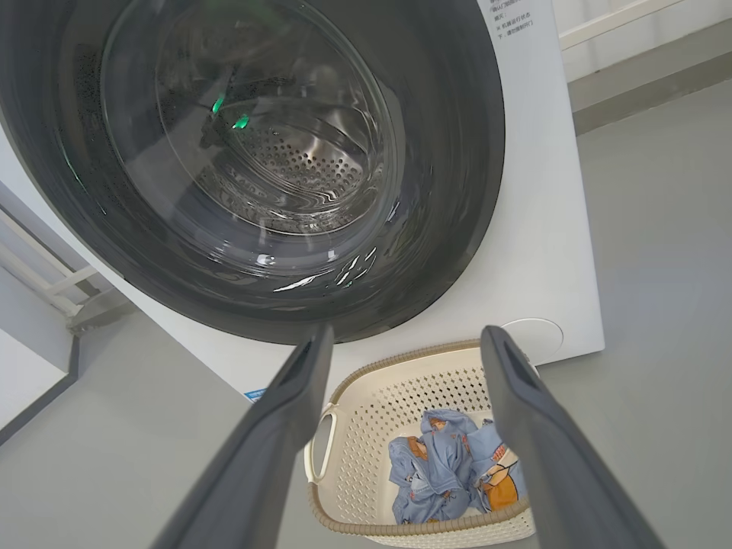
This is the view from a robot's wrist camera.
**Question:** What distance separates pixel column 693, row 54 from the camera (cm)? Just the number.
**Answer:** 92

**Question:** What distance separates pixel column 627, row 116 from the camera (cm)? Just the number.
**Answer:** 97

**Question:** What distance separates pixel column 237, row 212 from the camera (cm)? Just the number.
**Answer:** 47

